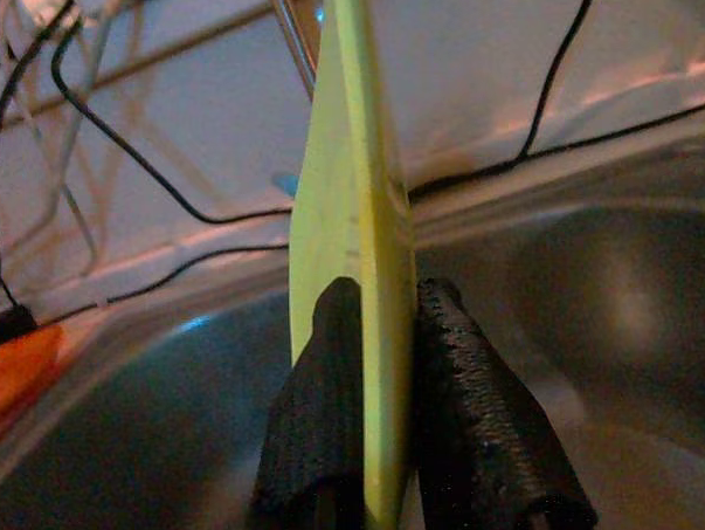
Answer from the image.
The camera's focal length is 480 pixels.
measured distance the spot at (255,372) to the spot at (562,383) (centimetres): 25.7
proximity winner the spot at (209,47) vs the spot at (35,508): spot at (35,508)
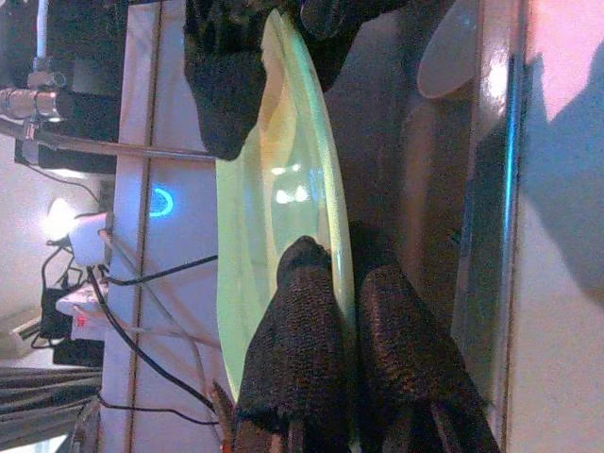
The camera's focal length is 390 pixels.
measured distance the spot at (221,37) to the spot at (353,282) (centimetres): 8.1
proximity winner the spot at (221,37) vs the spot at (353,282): spot at (353,282)
